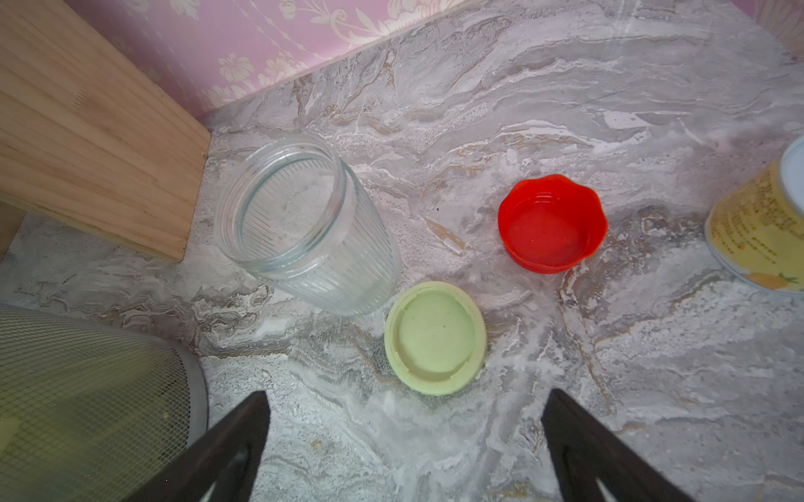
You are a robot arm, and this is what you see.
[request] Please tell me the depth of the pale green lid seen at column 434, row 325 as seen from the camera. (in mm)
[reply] 227 millimetres.
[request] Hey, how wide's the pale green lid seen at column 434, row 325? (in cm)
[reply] 7.9 centimetres.
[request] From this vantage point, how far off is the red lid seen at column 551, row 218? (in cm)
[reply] 23.5 centimetres.
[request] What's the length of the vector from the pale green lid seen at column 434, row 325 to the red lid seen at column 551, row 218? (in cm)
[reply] 12.8 centimetres.
